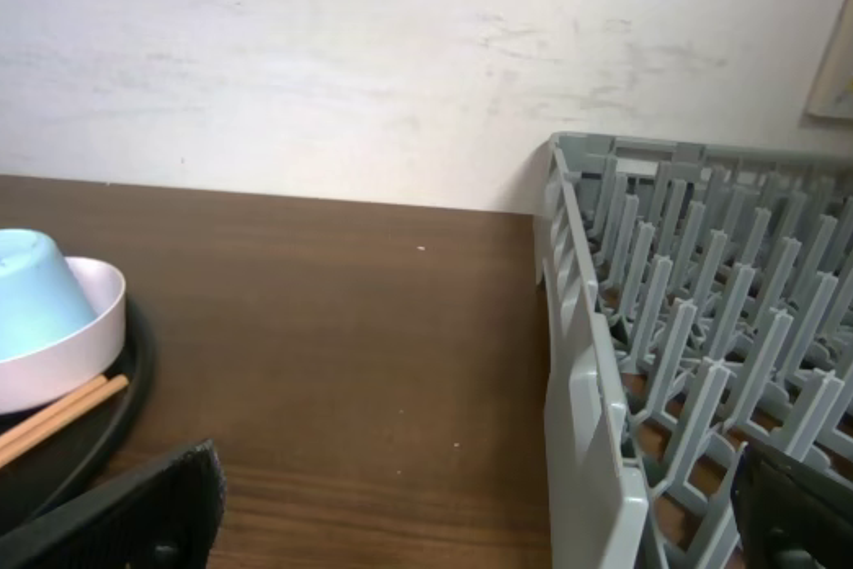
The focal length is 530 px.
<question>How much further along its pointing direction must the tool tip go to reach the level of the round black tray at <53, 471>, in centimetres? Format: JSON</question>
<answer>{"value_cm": 14.0}</answer>
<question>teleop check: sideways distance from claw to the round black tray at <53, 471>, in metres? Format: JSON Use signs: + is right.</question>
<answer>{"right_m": -0.227}</answer>
